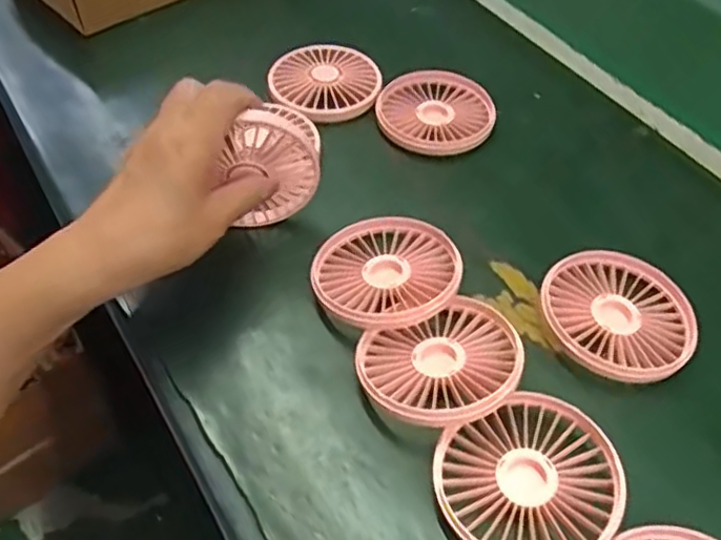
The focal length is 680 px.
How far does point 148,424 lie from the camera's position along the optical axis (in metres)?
1.012

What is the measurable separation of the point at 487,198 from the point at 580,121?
0.107 metres

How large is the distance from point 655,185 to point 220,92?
0.993ft

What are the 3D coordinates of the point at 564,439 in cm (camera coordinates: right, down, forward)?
(10.4, 8.6, 34.5)

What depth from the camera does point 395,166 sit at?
49.6 centimetres

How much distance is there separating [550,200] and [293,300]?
0.193 metres

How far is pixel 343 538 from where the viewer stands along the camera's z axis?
1.057 feet

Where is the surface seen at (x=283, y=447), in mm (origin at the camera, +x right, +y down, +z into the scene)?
(-40, 92, 350)

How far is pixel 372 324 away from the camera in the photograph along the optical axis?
383 mm

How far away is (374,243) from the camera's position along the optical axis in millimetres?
445

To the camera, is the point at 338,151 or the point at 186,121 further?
the point at 338,151

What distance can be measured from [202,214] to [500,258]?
19.4cm

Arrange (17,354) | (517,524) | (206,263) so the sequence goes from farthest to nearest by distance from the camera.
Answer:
(206,263), (17,354), (517,524)

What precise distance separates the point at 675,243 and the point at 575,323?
110 millimetres

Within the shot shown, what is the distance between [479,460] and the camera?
341 mm

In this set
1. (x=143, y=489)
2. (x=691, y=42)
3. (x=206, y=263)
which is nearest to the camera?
(x=206, y=263)

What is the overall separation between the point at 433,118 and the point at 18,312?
1.046ft

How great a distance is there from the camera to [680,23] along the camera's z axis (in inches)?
48.49

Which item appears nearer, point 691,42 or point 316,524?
point 316,524

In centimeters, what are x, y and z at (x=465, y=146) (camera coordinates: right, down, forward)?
(7.6, -9.0, 49.6)

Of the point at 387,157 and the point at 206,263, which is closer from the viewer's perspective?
the point at 206,263

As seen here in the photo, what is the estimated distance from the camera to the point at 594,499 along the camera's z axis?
324mm

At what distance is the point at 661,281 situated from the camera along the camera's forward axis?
1.372 ft
